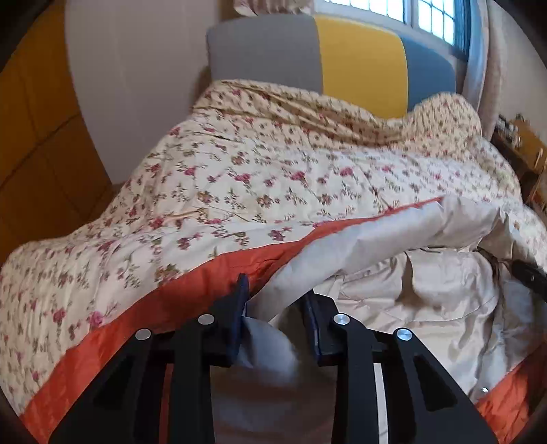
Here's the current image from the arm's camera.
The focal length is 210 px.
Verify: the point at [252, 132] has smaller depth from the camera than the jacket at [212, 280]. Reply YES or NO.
NO

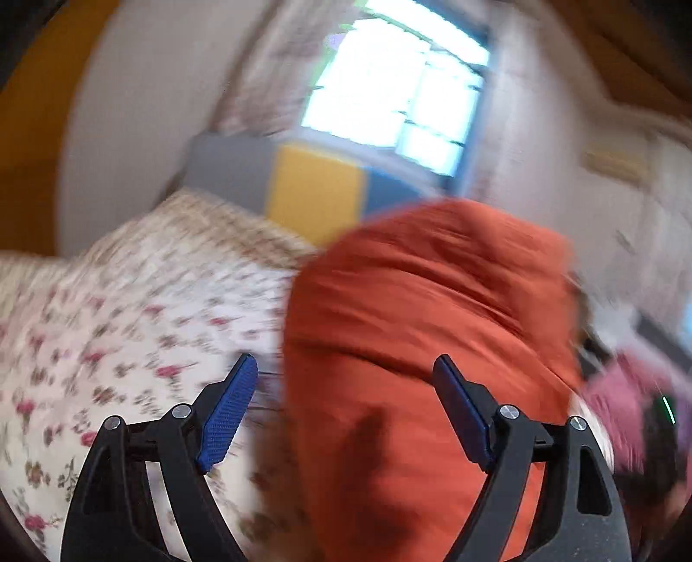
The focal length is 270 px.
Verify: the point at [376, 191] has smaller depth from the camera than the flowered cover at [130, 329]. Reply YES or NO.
NO

